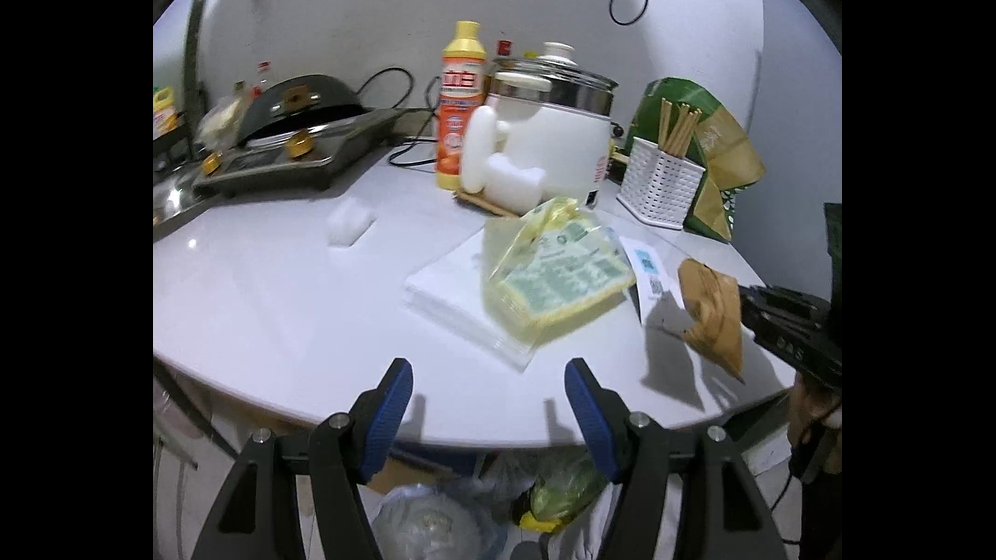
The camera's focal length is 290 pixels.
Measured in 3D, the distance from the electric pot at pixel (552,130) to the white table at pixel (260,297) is 13.3 inches.
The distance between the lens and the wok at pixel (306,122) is 14.1 inches.
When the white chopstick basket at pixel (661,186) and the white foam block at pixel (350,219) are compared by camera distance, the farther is the white chopstick basket.
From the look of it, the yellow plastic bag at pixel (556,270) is 8.3 inches from the camera.
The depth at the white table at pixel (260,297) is 7.2 inches.
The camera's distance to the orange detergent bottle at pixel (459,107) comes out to 11.9 inches.
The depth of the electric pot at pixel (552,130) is 11.2 inches.
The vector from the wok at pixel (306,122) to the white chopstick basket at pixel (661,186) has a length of 22.9 inches.
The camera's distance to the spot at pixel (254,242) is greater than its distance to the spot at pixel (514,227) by 1.6 inches.
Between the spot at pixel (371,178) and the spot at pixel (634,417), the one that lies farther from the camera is the spot at pixel (371,178).
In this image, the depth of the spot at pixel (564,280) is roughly 8.0 inches.
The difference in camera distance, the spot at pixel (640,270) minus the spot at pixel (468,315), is 1.7 inches.
